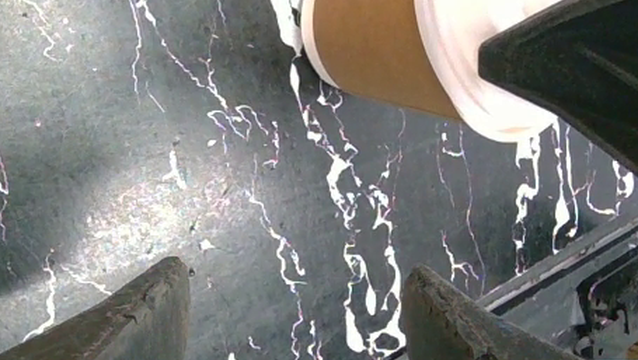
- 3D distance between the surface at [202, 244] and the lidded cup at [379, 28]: 11.4 cm
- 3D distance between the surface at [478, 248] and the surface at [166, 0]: 22.4 cm
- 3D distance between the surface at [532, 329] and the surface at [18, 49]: 34.1 cm
